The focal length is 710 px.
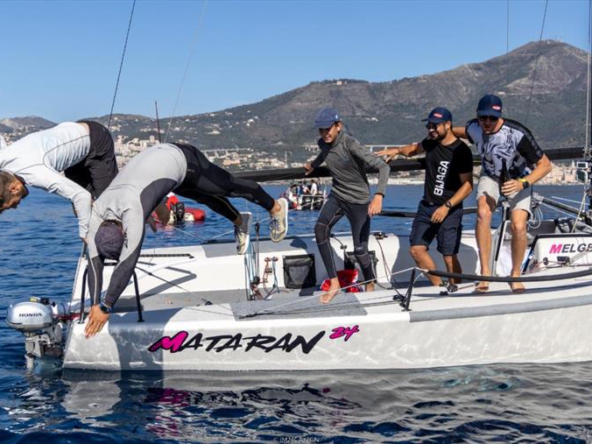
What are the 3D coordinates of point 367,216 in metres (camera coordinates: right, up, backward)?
(0.75, 0.06, -7.46)

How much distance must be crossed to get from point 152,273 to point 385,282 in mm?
2826

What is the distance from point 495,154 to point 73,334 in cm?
433

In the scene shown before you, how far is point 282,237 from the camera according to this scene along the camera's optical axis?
766 centimetres

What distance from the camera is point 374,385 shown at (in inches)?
247

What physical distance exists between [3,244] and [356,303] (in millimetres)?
16917

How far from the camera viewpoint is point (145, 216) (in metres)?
5.77

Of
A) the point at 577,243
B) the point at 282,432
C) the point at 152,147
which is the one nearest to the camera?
the point at 282,432

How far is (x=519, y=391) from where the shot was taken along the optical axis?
6.11 m

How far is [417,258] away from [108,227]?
334cm

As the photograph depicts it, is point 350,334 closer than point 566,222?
Yes

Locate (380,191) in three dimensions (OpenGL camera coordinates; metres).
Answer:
(0.83, 0.30, -6.92)

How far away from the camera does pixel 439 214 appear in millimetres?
7238

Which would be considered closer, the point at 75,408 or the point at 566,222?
the point at 75,408

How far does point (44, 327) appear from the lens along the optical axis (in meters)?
6.49

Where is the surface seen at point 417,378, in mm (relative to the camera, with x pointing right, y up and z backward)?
(1101, -1422, -6414)

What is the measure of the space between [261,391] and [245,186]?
6.58 feet

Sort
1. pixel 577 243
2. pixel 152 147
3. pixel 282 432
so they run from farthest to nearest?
1. pixel 577 243
2. pixel 152 147
3. pixel 282 432

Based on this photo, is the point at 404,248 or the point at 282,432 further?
the point at 404,248

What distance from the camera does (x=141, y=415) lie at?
18.7 ft

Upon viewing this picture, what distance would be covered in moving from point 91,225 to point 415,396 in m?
3.09

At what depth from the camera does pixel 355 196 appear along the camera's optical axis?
24.4ft

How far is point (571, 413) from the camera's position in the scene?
567 centimetres
